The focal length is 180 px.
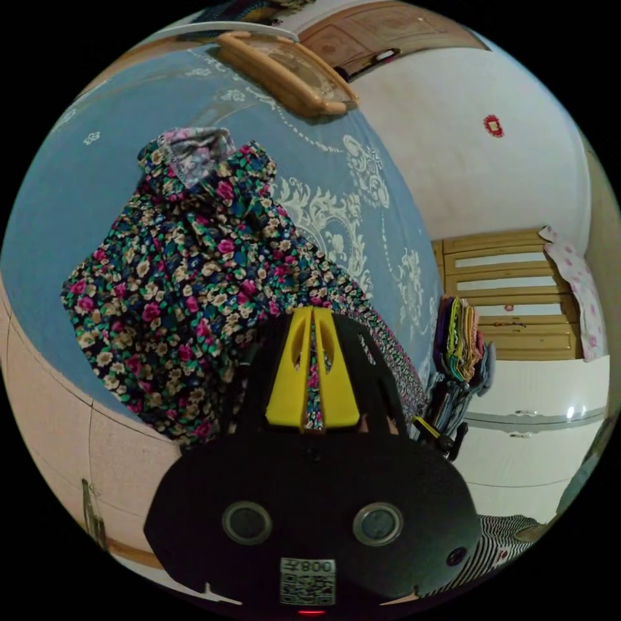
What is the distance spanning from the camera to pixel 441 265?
7.874 ft

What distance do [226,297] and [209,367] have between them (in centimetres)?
7.5

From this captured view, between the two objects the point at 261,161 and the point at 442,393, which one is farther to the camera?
the point at 442,393

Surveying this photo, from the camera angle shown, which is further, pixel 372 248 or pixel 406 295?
pixel 406 295

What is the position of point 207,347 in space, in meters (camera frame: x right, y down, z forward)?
(-0.107, 0.033, 0.163)

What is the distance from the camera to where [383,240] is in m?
0.496

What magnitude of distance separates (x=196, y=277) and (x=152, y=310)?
2.13 inches

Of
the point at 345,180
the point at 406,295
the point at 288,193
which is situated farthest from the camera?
the point at 406,295

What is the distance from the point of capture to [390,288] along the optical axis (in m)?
0.521

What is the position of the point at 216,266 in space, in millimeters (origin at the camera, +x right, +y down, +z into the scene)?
(-102, -51, 169)

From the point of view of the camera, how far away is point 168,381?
0.133 metres

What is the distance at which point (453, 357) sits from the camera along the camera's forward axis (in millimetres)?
875

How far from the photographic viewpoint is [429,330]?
904 mm

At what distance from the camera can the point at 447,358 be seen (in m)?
0.909

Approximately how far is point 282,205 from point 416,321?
2.296 feet

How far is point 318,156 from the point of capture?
312 mm

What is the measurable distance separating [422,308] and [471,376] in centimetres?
77.9

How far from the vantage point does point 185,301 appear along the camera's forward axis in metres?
0.149

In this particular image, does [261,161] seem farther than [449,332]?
No

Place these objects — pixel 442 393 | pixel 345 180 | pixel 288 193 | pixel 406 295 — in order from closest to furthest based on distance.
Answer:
pixel 288 193 < pixel 345 180 < pixel 406 295 < pixel 442 393

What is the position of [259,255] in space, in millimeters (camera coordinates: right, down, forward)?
(-67, -72, 206)

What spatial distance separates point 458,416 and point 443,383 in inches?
8.57

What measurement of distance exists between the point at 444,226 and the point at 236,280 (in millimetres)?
3439
